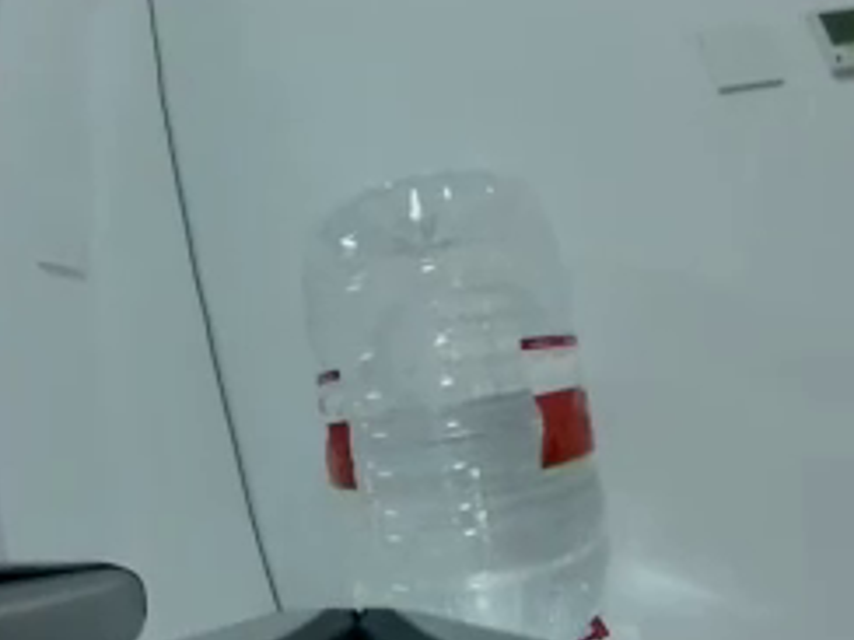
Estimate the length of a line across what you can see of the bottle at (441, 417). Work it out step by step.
Real size ~ 22.0 cm
Endpoints: (329, 434), (585, 397)
Apparent size = sqrt((585 - 329)**2 + (434 - 397)**2) = 259 px
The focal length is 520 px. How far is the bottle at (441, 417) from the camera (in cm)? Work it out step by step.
Distance from the camera = focal length * real size / apparent size = 520 * 22.0 / 259 = 44.2 cm
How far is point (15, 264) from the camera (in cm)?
74.0
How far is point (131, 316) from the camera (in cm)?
83.1
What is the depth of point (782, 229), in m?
0.509
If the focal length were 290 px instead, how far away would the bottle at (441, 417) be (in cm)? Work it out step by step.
Distance from the camera = focal length * real size / apparent size = 290 * 22.0 / 259 = 24.6 cm
